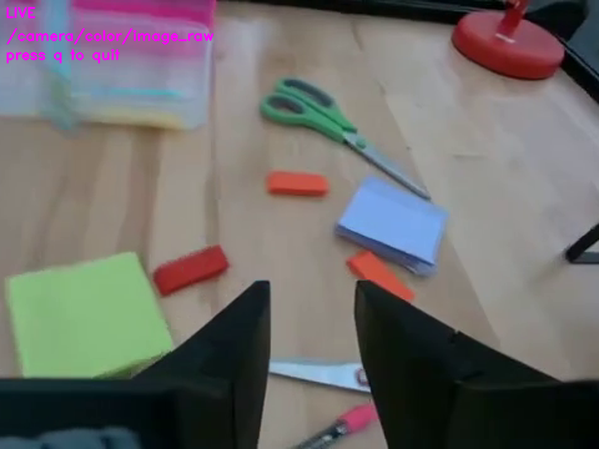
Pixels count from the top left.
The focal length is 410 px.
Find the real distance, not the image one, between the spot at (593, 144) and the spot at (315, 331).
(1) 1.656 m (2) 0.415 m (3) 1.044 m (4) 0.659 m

(2) 0.415 m

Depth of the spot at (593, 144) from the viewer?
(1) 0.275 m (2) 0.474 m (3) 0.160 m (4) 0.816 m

(2) 0.474 m

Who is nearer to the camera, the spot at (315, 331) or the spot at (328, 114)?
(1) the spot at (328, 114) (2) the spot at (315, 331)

(2) the spot at (315, 331)

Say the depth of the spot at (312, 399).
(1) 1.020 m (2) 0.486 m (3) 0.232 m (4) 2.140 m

(3) 0.232 m

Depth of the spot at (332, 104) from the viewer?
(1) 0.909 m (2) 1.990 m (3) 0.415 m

(3) 0.415 m

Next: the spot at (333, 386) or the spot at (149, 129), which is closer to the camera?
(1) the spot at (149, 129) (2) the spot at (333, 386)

(2) the spot at (333, 386)

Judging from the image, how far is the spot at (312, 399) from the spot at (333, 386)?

0.015 m

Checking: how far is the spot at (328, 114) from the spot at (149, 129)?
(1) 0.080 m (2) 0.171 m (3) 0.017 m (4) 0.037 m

(2) 0.171 m

